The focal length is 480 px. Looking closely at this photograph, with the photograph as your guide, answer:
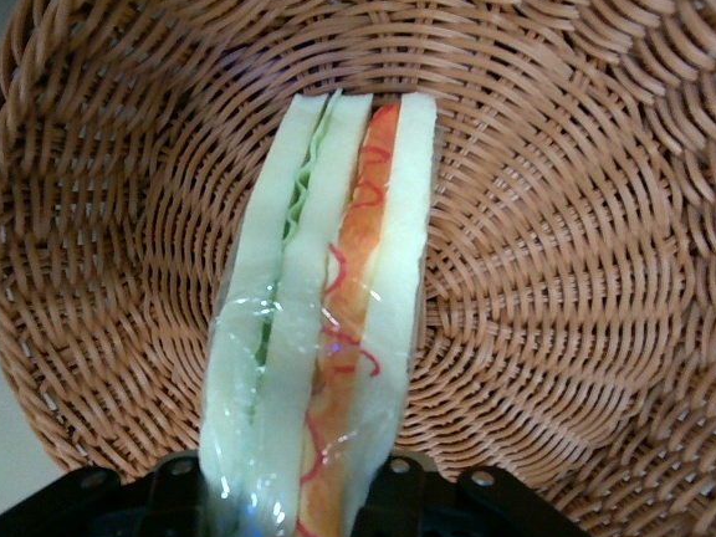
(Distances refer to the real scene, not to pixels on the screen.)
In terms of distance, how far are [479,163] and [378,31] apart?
0.06 metres

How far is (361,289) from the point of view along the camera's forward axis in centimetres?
12.3

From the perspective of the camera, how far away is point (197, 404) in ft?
0.75

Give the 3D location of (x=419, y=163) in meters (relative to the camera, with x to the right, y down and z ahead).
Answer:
(0.018, -0.031, 0.142)

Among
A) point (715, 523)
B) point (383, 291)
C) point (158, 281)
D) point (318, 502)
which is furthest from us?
point (158, 281)

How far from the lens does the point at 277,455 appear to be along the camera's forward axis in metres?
0.11

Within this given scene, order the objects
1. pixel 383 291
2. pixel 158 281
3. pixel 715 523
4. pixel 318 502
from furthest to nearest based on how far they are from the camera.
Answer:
pixel 158 281
pixel 715 523
pixel 383 291
pixel 318 502

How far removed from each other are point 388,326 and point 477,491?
43 millimetres

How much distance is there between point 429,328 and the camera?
19.3 centimetres

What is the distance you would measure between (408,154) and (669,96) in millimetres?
80

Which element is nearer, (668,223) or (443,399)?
(668,223)

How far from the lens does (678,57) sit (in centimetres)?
13.7

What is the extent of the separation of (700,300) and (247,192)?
168 millimetres

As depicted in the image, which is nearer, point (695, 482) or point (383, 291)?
point (383, 291)

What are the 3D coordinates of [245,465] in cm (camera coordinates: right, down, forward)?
(-2.5, 4.4, 10.6)

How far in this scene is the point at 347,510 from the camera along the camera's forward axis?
10.3 centimetres

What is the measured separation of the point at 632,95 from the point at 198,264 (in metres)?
0.17

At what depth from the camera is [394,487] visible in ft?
0.33

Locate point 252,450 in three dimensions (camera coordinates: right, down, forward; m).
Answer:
(-0.024, 0.041, 0.107)

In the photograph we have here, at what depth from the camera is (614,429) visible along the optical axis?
0.19 meters

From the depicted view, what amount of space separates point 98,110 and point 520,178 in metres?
0.15

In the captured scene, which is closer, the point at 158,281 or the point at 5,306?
the point at 5,306

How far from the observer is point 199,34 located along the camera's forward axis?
0.522 feet
